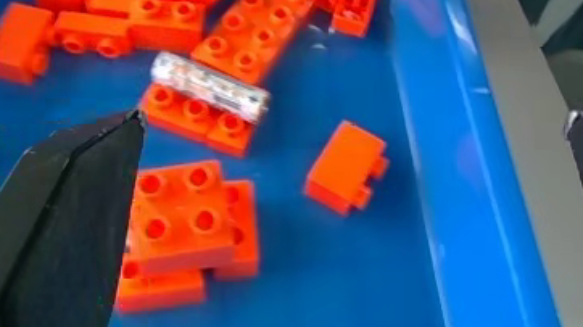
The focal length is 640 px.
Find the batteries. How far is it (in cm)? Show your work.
Pixel: (211, 86)
Edges: (153, 62), (265, 110)
Apparent span = sqrt((265 - 153)**2 + (110 - 62)**2) = 122 px
Real span ~ 4.6 cm
Distance = focal length * real span / apparent span = 640 * 4.6 / 122 = 24.1 cm
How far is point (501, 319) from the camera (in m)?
0.181
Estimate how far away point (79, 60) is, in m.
0.266
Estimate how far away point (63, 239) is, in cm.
7.0
